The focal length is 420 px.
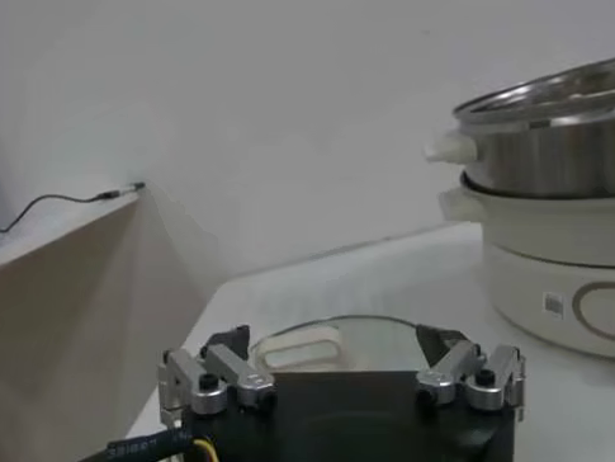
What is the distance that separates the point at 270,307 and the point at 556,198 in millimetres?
416

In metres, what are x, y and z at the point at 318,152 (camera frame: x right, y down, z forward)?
(0.020, -0.136, 0.730)

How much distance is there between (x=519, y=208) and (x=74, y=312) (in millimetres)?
864

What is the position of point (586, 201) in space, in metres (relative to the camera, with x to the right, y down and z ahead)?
(0.198, -0.021, 0.291)

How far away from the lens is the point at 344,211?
0.755 m

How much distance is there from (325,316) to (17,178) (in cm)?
66.2

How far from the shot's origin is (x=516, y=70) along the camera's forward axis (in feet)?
2.173

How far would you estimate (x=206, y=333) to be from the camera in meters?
0.604

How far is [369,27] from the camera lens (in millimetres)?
666

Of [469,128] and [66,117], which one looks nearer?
[469,128]

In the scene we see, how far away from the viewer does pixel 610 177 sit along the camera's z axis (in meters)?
0.279

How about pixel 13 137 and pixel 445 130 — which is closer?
pixel 445 130

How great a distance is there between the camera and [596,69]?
0.474 m

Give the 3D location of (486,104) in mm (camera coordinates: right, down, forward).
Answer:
(204, -144, 472)

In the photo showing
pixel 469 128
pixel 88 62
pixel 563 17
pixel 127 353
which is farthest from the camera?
pixel 127 353

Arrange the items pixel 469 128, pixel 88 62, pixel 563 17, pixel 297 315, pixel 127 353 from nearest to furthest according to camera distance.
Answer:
pixel 469 128 → pixel 297 315 → pixel 563 17 → pixel 88 62 → pixel 127 353

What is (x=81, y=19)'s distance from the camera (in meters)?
0.703

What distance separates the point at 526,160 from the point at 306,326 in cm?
32.7

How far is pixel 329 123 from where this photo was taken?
28.12 inches

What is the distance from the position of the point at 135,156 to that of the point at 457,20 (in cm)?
59.3

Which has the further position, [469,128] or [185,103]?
[185,103]

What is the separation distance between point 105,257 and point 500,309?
2.354ft

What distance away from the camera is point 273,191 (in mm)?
756
